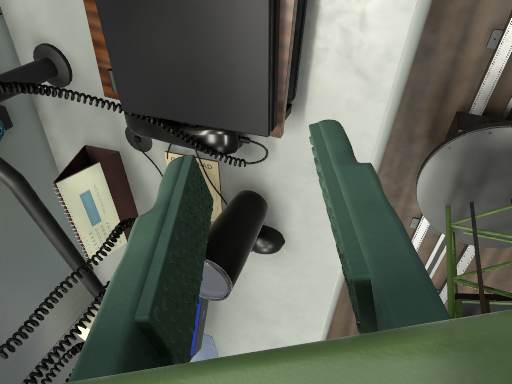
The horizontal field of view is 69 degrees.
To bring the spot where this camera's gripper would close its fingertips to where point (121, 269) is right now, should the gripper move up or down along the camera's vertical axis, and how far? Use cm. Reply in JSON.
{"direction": "down", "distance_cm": 3.5}

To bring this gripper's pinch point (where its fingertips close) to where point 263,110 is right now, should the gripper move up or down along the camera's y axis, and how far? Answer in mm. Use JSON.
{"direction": "up", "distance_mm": 82}

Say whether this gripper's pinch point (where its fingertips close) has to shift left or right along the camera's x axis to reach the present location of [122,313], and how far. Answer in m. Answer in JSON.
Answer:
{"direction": "left", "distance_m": 0.029}

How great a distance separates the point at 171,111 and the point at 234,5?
0.17m

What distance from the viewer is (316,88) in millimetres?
524

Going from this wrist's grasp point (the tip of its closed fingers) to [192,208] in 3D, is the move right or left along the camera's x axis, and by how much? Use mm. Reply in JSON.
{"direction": "left", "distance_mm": 21}

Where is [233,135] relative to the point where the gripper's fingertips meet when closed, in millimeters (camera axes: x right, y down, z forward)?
(-35, -71, 427)

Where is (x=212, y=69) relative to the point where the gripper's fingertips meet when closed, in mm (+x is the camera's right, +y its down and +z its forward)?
(-53, -130, 297)

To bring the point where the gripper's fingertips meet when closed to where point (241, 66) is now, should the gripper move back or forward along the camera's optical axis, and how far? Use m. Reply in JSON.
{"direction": "forward", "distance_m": 0.281}

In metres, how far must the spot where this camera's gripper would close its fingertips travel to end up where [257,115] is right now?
0.32

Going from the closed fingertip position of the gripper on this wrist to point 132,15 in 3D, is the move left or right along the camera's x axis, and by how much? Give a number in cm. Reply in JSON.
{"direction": "left", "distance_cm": 14.7}

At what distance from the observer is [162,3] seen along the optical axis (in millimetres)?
417

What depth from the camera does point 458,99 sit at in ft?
4.45

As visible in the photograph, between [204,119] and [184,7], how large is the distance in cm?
13.5

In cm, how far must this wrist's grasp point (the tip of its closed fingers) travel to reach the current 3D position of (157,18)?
35.9

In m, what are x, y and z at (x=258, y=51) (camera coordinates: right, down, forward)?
(0.003, -0.155, 0.409)

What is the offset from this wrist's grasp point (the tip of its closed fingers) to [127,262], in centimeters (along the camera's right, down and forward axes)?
(-3.2, 3.4, -5.4)

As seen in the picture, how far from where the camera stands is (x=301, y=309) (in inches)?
32.90

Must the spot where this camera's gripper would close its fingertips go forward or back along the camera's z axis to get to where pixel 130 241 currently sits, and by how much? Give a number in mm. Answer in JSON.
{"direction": "back", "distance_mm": 47}

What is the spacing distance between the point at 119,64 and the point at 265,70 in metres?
0.21
